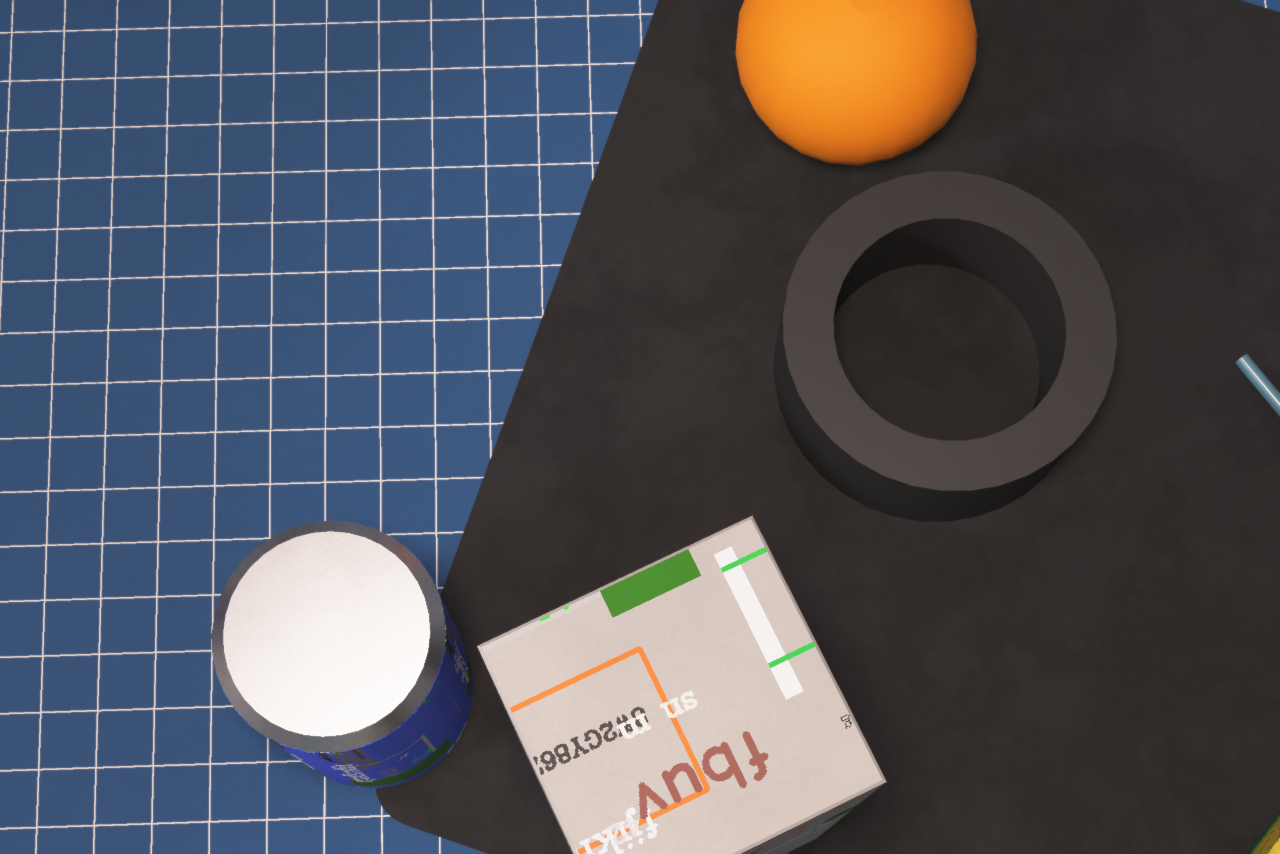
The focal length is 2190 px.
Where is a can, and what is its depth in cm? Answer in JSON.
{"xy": [343, 654], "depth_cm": 61.4}
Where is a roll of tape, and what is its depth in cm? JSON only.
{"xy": [987, 249], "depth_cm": 74.4}
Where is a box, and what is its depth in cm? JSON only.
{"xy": [685, 709], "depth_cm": 52.3}
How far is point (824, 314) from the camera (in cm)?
71.7
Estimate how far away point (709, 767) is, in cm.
52.0
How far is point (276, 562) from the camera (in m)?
0.62
